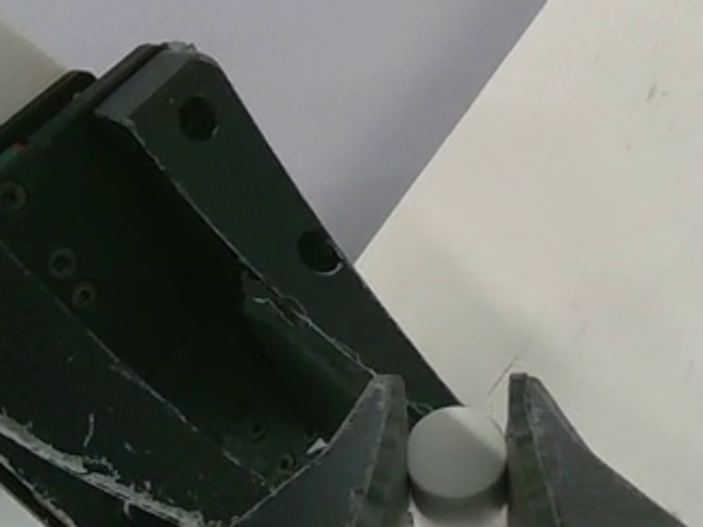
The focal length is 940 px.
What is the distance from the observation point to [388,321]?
0.18m

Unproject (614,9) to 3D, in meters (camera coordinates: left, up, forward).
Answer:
(-0.183, 0.176, 0.635)

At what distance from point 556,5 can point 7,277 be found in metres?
0.61

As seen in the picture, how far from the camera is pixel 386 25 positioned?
720 millimetres

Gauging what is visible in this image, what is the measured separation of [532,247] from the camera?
59.6cm

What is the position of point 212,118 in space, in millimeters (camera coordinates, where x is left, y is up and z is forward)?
(24, 26, 172)

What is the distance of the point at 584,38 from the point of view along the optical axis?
0.65 meters

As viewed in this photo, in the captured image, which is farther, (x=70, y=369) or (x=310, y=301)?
(x=310, y=301)

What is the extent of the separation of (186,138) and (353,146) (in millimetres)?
594

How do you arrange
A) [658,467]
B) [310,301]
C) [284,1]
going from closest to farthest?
1. [310,301]
2. [658,467]
3. [284,1]

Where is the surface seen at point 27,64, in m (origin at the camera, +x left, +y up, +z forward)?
(0.056, 0.035, 0.175)

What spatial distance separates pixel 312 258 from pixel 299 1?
1.789 feet

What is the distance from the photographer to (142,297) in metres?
0.18

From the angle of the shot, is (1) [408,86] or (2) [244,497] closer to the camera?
(2) [244,497]

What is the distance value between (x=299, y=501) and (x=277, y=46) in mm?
637

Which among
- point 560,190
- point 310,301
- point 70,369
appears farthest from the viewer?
point 560,190

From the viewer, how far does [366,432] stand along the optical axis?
0.11m

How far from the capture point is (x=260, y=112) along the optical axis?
72.3 centimetres

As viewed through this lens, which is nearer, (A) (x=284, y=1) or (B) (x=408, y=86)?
(A) (x=284, y=1)

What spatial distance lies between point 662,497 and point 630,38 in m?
0.32

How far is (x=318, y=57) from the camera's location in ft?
2.35

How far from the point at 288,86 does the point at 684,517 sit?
434 millimetres

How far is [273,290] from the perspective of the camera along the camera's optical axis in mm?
173
